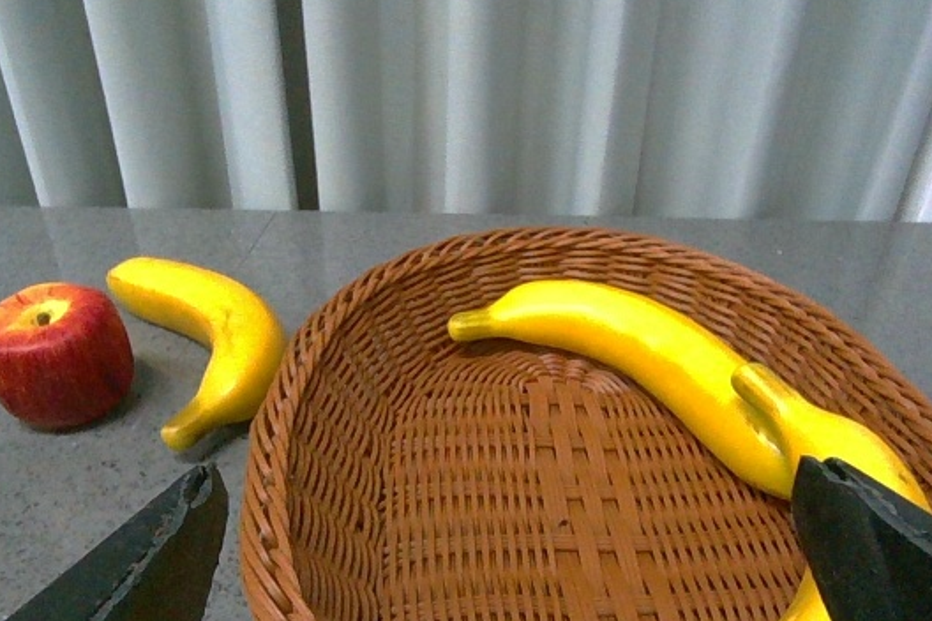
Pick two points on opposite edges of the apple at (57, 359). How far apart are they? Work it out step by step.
True size ≈ 7.4 cm
Edges: (28, 289), (84, 422)
Size in the image = √((84 - 28)² + (422 - 289)²) = 144 px
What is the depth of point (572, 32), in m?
0.576
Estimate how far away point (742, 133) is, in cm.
59.8
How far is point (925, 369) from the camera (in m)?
0.409
